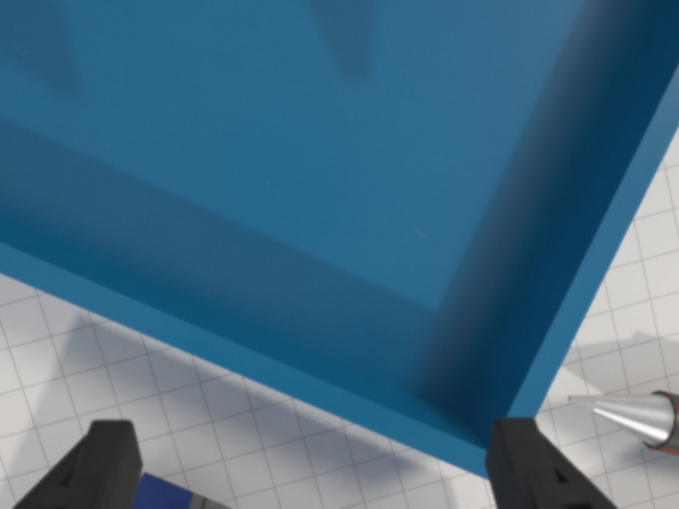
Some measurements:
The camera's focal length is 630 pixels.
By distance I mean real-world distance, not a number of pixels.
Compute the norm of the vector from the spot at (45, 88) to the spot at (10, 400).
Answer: ~75 mm
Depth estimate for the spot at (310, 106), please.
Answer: ~146 mm
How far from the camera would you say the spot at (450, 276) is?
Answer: ~153 mm
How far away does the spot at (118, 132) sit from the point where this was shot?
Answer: ~143 mm
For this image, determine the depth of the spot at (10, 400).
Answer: ~150 mm
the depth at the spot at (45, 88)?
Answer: ~141 mm
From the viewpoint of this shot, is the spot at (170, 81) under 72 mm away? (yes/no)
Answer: No
